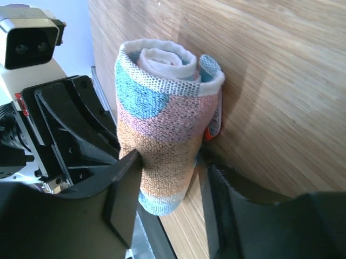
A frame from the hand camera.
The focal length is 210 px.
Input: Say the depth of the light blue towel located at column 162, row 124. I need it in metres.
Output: 0.112 m
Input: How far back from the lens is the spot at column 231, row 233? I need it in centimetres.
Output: 7.3 cm
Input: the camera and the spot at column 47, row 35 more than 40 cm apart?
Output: no
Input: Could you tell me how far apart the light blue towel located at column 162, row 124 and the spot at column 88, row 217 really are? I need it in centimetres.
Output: 6.2 cm
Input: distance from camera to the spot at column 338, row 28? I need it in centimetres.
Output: 6.5 cm
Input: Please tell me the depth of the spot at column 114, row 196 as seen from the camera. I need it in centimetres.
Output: 8.1 cm
